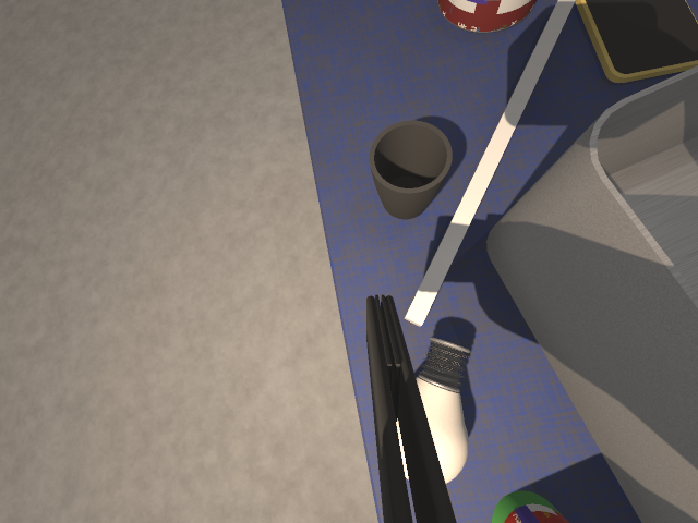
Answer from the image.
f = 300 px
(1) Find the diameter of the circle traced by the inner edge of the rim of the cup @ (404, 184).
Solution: 0.044m
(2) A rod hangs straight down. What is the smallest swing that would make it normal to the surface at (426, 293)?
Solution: 0°
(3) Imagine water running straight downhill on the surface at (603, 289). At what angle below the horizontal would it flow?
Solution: 90°
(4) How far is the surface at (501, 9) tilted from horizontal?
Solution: 90°
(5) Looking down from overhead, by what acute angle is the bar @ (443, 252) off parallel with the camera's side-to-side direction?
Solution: 62°
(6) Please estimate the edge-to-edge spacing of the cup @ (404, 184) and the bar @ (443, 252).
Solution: 0.018m
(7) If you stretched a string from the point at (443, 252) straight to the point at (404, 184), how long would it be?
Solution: 0.067m
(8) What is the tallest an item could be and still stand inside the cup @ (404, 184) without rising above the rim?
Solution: 0.054m
